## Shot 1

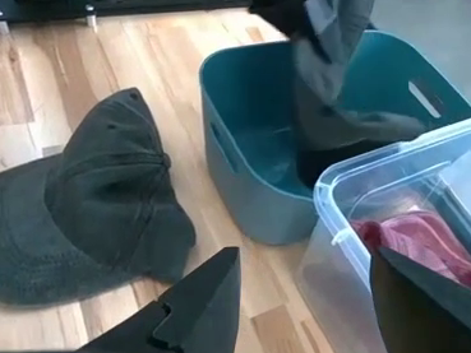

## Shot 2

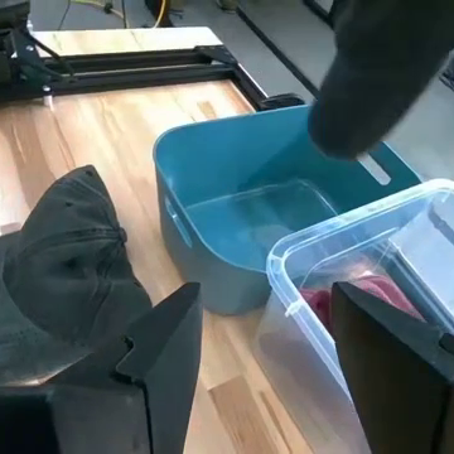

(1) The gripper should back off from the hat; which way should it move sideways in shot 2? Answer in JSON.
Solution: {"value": "right"}
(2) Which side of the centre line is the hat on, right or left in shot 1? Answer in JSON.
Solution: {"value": "left"}
